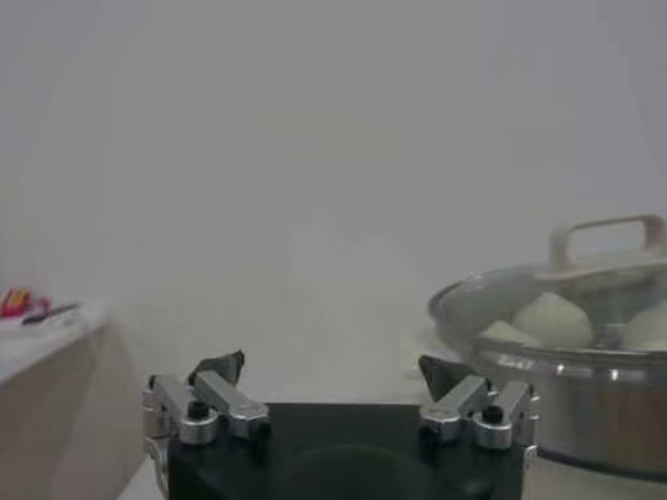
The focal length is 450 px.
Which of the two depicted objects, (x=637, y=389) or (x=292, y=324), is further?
(x=292, y=324)

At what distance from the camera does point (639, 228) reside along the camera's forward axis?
654 millimetres

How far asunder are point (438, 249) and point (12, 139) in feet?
2.226

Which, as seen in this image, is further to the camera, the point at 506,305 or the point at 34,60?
the point at 34,60

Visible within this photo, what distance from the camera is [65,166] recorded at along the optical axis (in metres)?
0.676

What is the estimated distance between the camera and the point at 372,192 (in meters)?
0.669

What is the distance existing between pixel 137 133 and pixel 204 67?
143mm

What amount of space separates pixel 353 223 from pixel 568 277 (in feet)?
1.001

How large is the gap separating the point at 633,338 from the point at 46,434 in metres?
0.831

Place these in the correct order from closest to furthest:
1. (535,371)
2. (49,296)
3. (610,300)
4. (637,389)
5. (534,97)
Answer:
(637,389)
(535,371)
(610,300)
(534,97)
(49,296)

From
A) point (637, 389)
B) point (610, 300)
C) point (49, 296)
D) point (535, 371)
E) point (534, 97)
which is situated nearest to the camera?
point (637, 389)

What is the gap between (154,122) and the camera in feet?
2.186

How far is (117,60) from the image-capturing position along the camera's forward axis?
0.659m

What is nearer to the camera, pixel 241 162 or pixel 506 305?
pixel 506 305

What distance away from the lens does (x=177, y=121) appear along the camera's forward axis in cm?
66.5

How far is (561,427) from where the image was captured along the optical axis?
0.281 metres

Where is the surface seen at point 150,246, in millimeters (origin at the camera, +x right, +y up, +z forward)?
(-287, 5, 685)

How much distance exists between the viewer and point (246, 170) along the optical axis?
26.40 inches

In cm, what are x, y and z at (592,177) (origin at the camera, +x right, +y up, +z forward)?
(36.9, 10.3, 64.8)

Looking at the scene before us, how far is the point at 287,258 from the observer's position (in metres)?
0.683

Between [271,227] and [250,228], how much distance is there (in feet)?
0.103

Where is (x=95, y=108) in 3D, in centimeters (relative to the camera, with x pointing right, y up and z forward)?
(-36.4, 21.7, 66.6)

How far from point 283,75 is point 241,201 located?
19.6cm
